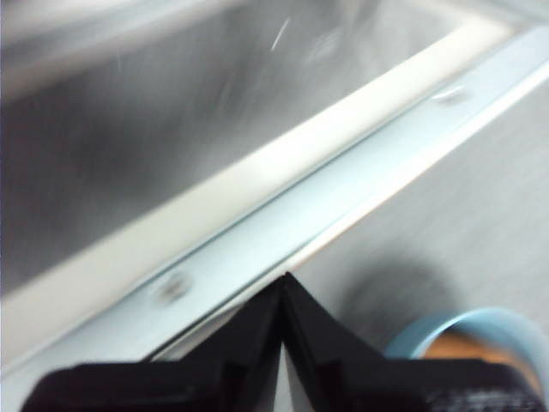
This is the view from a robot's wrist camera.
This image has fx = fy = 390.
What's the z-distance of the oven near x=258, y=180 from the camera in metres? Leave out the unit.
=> 0.145
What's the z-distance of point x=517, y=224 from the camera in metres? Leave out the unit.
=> 0.304
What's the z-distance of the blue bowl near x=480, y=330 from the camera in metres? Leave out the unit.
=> 0.257
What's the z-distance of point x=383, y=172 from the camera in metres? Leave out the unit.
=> 0.144
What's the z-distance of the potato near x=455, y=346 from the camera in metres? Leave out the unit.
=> 0.248
